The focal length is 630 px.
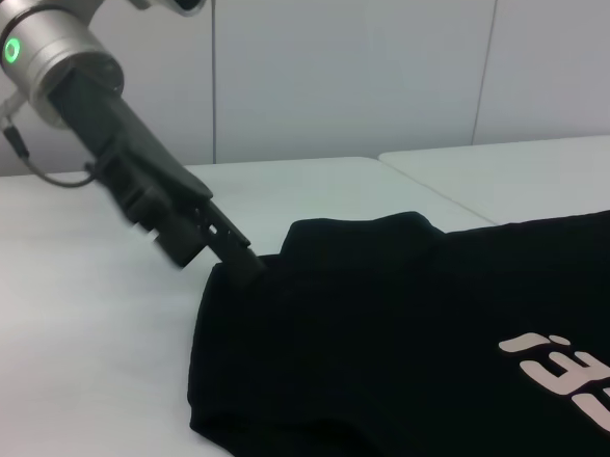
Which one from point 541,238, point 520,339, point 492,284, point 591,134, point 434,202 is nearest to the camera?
point 520,339

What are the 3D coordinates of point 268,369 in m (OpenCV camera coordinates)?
(-0.021, 0.083, 0.370)

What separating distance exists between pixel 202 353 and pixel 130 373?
4.3 centimetres

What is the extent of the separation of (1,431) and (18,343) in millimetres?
81

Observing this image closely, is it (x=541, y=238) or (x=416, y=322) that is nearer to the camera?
(x=416, y=322)

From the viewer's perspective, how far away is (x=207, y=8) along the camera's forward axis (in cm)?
71.2

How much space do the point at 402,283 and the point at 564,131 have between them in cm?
63.4

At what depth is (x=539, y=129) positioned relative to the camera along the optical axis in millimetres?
968

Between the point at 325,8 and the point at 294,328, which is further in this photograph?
the point at 325,8

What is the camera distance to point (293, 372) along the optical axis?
1.211 feet

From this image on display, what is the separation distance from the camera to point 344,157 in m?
0.807

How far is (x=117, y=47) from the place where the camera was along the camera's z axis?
2.277 ft

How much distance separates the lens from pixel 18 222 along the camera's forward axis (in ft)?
1.823

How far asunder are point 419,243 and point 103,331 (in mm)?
272

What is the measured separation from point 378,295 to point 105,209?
28.7 cm

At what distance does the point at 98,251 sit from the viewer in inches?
20.15

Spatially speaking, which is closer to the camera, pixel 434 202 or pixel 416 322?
pixel 416 322

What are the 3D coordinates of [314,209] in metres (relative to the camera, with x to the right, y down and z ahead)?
(0.009, -0.019, 0.631)

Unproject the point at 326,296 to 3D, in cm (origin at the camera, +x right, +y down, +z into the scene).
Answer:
(1.6, 4.9, 45.5)

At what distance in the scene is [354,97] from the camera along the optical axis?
0.828 m

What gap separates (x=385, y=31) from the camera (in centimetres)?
80.6

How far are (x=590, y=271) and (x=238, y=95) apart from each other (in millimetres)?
445

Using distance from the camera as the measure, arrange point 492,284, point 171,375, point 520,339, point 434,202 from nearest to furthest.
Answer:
point 171,375
point 520,339
point 492,284
point 434,202
